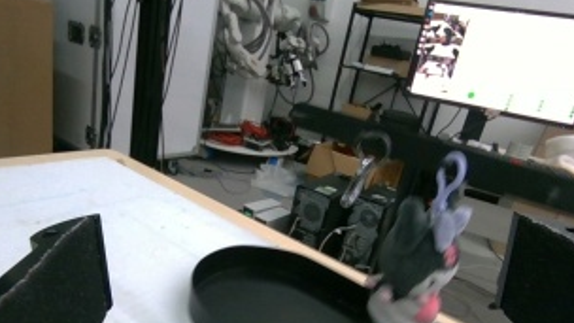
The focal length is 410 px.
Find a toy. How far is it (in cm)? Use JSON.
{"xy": [418, 254], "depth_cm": 30.6}
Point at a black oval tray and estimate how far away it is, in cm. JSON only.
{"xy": [276, 308], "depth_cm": 40.8}
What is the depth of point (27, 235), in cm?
45.0
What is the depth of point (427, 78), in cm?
160.4
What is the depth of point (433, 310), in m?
0.325
